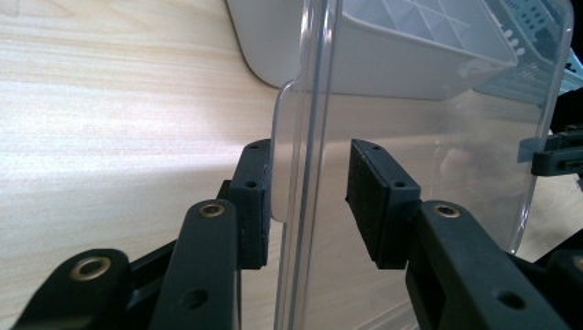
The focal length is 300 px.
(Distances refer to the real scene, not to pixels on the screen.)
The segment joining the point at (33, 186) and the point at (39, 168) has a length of 0.008 m.
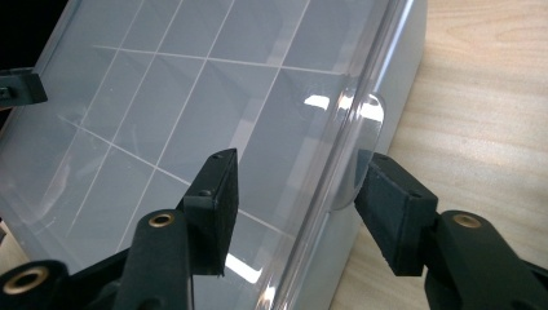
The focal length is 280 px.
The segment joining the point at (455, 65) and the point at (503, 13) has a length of 0.038 m.
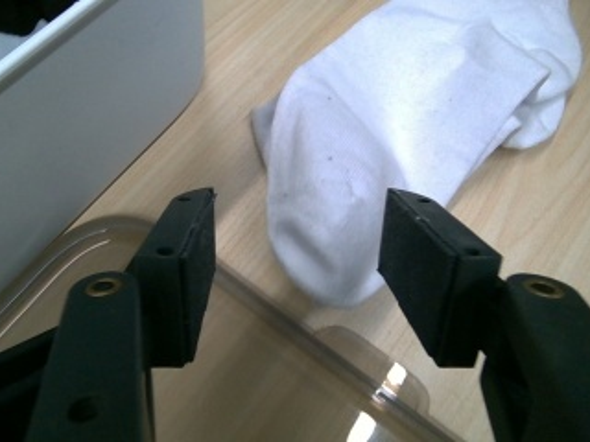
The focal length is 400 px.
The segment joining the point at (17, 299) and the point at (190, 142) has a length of 0.087 m.
